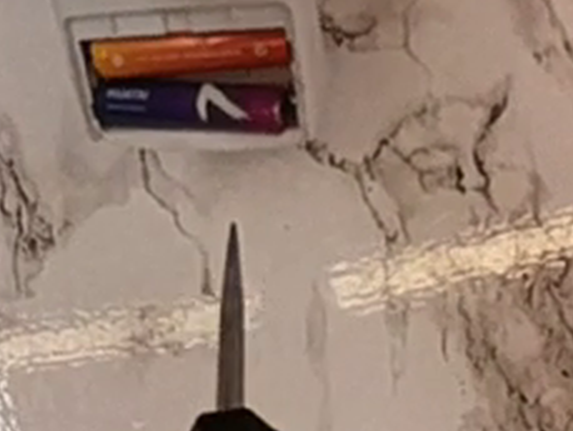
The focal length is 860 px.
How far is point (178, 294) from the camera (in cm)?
22.6
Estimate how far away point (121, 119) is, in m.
0.19
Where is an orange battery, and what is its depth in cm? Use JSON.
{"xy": [178, 56], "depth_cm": 17.5}
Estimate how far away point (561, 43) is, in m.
0.23
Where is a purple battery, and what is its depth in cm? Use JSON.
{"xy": [128, 106], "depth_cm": 18.5}
